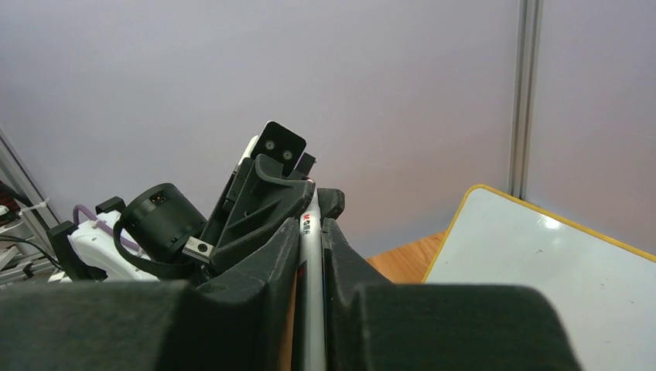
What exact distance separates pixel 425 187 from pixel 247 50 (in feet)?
1.67

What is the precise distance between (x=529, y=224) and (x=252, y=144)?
37.4 centimetres

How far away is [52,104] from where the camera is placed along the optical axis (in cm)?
54.6

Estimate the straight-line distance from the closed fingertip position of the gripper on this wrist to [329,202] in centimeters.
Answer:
1.9

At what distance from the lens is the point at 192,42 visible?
567mm

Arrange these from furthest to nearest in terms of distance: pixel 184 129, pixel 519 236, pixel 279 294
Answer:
1. pixel 184 129
2. pixel 519 236
3. pixel 279 294

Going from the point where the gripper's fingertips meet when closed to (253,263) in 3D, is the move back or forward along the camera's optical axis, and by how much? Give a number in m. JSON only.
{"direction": "back", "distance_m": 0.055}

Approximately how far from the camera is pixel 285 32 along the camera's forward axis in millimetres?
601

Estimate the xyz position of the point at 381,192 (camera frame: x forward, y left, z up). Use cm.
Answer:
(78.5, -13.4, -2.0)

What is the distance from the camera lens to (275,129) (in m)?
0.29

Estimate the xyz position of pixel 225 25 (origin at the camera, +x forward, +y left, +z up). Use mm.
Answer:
(571, 172, 274)

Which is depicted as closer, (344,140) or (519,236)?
(519,236)

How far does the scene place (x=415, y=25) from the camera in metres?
0.66

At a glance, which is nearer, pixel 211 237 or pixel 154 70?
pixel 211 237

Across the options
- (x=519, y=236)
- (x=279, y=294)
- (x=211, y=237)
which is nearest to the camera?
(x=279, y=294)

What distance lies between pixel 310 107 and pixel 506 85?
0.47m

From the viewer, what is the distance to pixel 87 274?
1.456ft

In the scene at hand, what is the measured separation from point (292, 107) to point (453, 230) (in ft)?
1.23

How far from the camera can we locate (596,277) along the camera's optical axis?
0.36 m

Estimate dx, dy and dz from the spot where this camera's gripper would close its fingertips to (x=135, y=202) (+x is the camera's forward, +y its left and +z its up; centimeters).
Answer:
(13.4, 15.6, 0.4)

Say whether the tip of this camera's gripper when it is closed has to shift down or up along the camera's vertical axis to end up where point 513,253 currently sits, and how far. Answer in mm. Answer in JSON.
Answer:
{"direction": "down", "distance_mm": 74}

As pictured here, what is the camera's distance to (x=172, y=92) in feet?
1.92

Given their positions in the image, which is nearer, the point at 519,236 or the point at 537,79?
the point at 519,236

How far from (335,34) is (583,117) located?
21.08 inches

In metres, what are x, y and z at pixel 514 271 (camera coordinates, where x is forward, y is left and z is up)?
(0.438, -0.251, -0.117)

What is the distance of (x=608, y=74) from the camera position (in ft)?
2.00

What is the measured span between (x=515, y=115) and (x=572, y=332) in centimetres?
58.3
